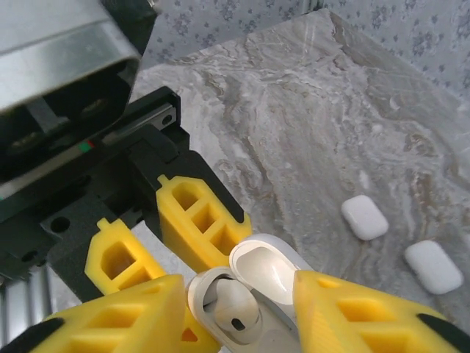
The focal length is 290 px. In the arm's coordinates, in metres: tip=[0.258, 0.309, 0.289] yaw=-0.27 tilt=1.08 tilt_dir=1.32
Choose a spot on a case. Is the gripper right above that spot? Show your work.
Case: at (208, 290)
Where the gripper would land: (239, 289)
Offset right in the picture ≈ -0.011 m
Offset up in the picture ≈ 0.000 m
Picture right, in the arm's axes = (cos(yaw), sin(yaw)) = (cos(-0.27), sin(-0.27)) = (0.964, -0.267)
Picture up, in the arm's axes = (-sin(yaw), cos(yaw)) = (0.267, 0.964)
Move = offset right × picture right + offset up × picture up = -0.011 × (0.964, -0.267) + 0.000 × (0.267, 0.964) = (-0.011, 0.003) m
Target = tip + move = (0.258, 0.309) + (-0.011, 0.003) = (0.247, 0.312) m
Distance to move = √((-0.011)² + 0.003²) = 0.011 m
Lined up (within 0.02 m)? 0.011 < 0.02, so yes
